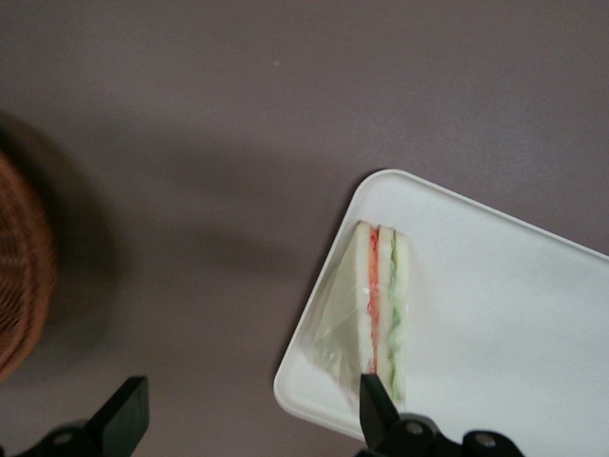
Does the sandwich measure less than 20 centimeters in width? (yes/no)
Yes
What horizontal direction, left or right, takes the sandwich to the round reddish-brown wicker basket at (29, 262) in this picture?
Left
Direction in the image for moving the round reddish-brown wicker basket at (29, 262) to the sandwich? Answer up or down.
Down
